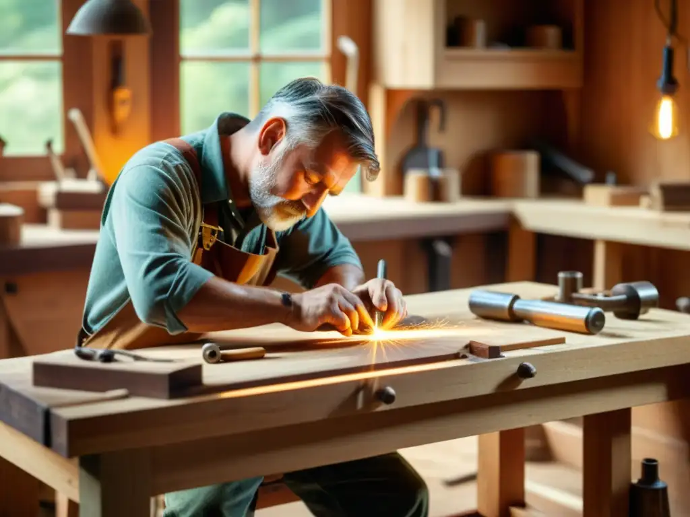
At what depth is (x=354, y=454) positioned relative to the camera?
2.31 m

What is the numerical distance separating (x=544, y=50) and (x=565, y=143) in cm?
51

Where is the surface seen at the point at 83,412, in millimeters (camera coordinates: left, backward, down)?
(451, -1951, 265)

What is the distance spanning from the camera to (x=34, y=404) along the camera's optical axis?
2.02 metres

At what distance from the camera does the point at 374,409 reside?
2.27 metres

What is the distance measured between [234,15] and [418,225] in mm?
1148

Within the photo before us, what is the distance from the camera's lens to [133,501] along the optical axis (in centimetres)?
201

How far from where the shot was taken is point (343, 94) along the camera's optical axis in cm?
258

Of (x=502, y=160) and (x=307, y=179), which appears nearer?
(x=307, y=179)

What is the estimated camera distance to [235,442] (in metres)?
2.15

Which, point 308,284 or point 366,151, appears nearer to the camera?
point 366,151

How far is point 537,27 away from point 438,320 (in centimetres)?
250

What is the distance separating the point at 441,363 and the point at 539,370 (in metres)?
0.25

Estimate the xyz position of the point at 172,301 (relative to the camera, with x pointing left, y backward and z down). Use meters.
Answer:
(0.36, -2.33, 0.09)

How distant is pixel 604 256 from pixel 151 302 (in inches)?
95.3

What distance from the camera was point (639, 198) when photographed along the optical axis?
446 cm

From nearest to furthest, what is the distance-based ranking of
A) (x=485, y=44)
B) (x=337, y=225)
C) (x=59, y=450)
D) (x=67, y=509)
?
(x=59, y=450) < (x=67, y=509) < (x=337, y=225) < (x=485, y=44)

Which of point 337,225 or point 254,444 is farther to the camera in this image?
point 337,225

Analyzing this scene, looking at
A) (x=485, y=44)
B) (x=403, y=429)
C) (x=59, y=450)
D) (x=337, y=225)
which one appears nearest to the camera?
(x=59, y=450)

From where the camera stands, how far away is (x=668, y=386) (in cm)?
280

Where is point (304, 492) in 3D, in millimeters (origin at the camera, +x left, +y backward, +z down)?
(99, -2764, 571)

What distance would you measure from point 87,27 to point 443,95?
72.6 inches

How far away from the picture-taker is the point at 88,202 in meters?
3.91
